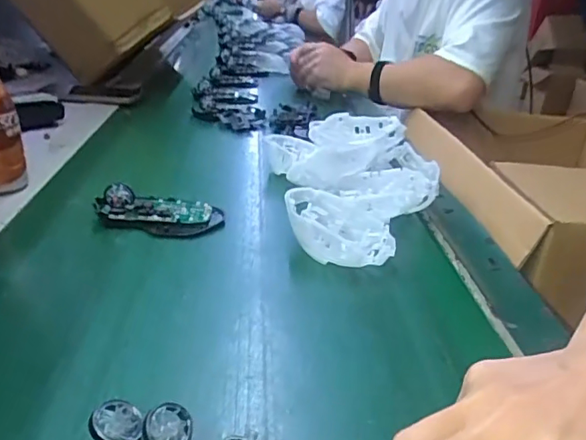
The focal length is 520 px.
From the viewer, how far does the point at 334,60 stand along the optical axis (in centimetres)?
103.2

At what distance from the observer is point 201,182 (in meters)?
0.768

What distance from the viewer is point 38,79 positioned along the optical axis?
1.190 meters

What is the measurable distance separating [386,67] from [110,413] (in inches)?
33.62

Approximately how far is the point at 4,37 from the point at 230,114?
757 millimetres

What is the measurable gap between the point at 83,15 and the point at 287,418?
973mm

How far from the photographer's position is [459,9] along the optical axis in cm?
118.9

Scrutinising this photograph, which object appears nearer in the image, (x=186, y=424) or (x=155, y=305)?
(x=186, y=424)

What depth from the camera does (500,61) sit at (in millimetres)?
1064

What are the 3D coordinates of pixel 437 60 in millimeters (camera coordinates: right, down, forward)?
(266, -289, 949)

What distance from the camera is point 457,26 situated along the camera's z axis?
3.788 ft

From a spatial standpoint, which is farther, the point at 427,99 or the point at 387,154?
the point at 427,99

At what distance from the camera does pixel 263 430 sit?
0.951 ft

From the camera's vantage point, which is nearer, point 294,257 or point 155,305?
point 155,305

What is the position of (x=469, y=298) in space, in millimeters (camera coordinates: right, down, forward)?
(154, 68, 438)

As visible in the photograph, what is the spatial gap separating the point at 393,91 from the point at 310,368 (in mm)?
770

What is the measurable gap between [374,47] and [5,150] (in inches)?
46.60

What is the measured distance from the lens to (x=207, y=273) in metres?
0.440

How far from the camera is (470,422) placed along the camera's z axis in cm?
19.7

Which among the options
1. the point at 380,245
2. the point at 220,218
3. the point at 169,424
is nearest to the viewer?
the point at 169,424

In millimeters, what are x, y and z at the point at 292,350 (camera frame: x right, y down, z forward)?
(1, 89, 351)

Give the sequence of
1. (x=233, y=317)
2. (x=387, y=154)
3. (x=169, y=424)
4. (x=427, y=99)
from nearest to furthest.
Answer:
1. (x=169, y=424)
2. (x=233, y=317)
3. (x=387, y=154)
4. (x=427, y=99)

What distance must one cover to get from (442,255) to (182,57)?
7.568 ft
